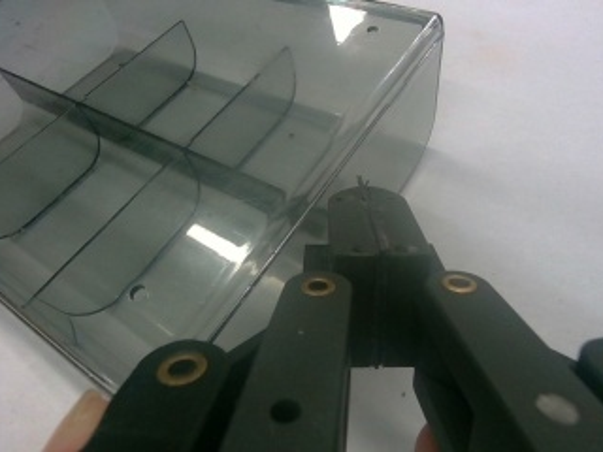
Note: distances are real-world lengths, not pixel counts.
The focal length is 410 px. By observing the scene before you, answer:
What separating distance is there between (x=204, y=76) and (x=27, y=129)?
8.0 cm

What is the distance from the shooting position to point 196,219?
0.437 ft

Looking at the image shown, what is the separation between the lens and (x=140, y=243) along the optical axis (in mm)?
131

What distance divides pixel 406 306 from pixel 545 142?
0.348 ft

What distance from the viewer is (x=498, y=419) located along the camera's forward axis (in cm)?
4.6

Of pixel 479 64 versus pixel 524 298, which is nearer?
pixel 524 298

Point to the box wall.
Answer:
(387, 104)

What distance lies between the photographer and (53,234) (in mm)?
143

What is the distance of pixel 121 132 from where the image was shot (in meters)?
0.169

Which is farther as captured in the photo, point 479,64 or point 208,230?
point 479,64

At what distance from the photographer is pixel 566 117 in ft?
0.483

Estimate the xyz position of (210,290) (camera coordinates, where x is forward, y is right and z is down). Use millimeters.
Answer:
(112, -24, 17)

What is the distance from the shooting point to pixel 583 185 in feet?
0.426

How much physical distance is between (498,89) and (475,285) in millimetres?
126

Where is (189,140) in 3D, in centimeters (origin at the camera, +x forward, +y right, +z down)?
(16.5, -4.4, -3.4)

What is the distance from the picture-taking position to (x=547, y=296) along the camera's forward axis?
11.2 cm

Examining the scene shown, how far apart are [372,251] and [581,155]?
0.353 feet

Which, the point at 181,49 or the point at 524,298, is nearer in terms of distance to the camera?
the point at 524,298
